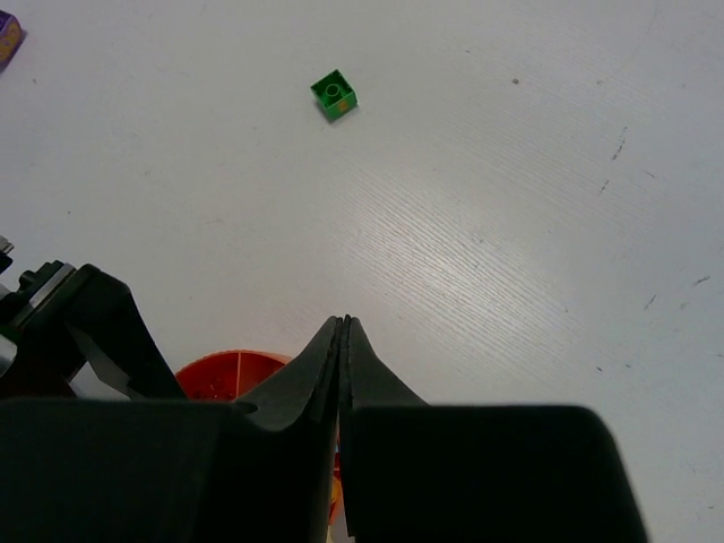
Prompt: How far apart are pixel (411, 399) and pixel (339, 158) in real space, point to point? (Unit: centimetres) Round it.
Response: Around 37 centimetres.

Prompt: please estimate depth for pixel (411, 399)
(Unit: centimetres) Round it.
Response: Around 8 centimetres.

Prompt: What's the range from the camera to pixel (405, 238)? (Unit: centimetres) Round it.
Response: 40 centimetres or so.

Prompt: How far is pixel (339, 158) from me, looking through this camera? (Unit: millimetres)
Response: Maybe 424 millimetres.

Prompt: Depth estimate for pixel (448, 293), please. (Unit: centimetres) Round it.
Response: 38 centimetres.

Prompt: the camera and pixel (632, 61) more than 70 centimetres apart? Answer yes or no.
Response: no

